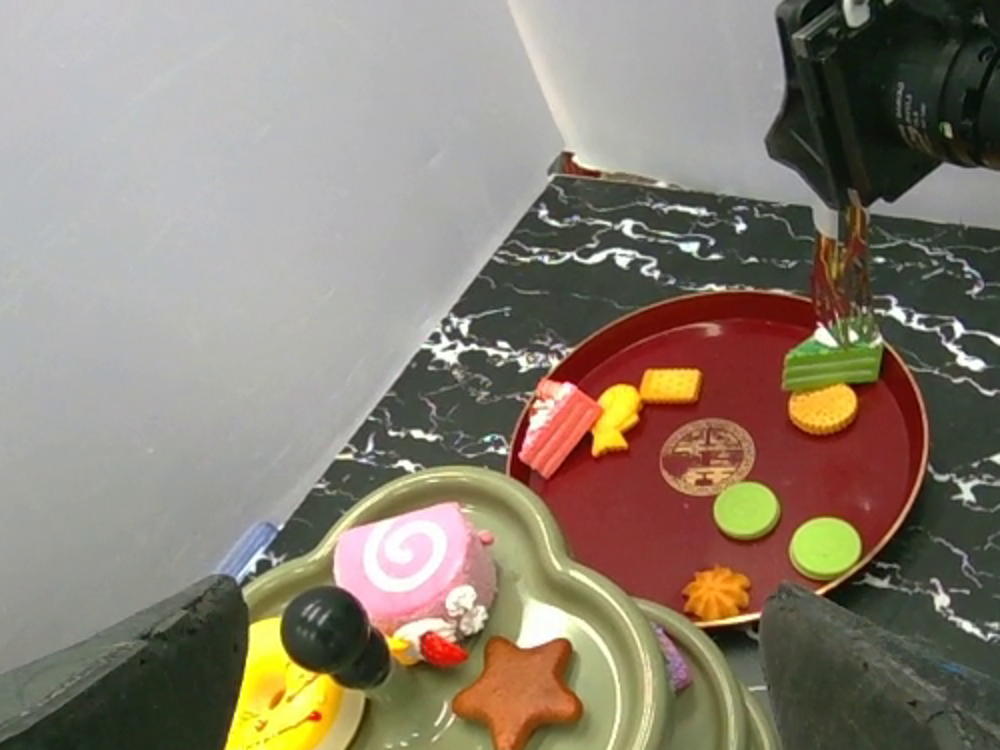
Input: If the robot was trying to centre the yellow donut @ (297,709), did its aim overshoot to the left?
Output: no
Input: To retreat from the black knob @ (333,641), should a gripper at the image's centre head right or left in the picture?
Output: right
